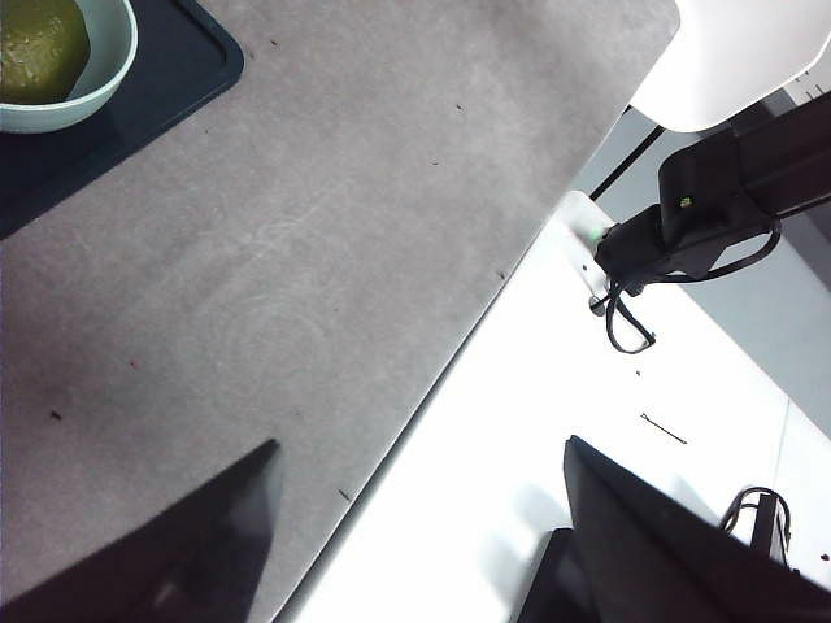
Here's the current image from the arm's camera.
I want a half-size crop that includes the part of the bowl near column 82, row 100. Which half do I discard, right or left? Right
Would the part of the bowl near column 82, row 100 survive a crop that discards the left half of the image? No
